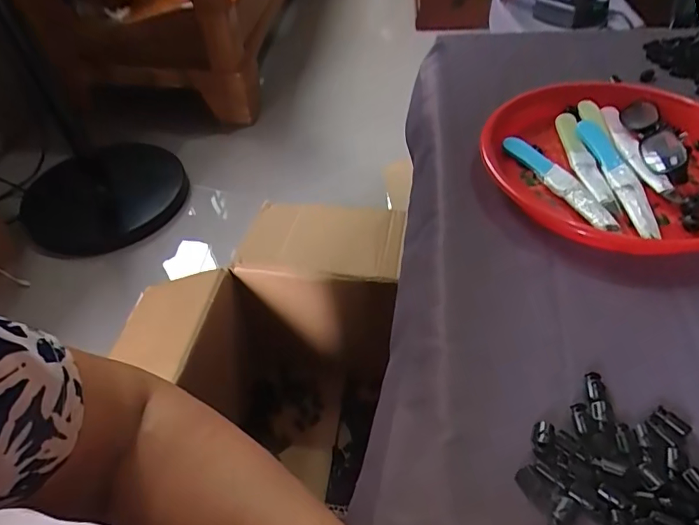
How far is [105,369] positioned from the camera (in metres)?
0.292

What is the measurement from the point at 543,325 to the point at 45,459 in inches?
12.54

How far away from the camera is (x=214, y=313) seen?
802 millimetres

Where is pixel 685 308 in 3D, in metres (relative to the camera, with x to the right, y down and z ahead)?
(0.253, 0.035, 0.360)

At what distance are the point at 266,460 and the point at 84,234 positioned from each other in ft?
4.046

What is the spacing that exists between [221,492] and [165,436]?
4.9 centimetres

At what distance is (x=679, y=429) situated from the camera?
11.74 inches

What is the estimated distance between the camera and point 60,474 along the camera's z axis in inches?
10.70

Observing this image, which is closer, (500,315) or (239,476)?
(239,476)

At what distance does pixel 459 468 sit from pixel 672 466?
12.4 cm

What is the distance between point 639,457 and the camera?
0.284 m

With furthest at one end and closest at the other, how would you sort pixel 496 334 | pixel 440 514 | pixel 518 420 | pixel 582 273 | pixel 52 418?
pixel 582 273 → pixel 496 334 → pixel 518 420 → pixel 440 514 → pixel 52 418

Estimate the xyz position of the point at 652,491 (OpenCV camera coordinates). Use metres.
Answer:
(0.169, 0.127, 0.266)

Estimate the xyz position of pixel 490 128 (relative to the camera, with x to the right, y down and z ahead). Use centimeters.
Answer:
(14.7, -14.0, 49.9)

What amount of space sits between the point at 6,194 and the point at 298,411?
0.995m

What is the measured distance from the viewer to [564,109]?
538 millimetres

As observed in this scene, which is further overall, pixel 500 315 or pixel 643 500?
pixel 500 315

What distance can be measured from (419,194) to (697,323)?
299 mm

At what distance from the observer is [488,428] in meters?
0.309

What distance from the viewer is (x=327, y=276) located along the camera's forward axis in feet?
2.335

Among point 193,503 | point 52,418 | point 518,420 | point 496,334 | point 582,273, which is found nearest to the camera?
point 52,418

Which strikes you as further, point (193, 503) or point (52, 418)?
point (193, 503)

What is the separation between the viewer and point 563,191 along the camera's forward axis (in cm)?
44.4
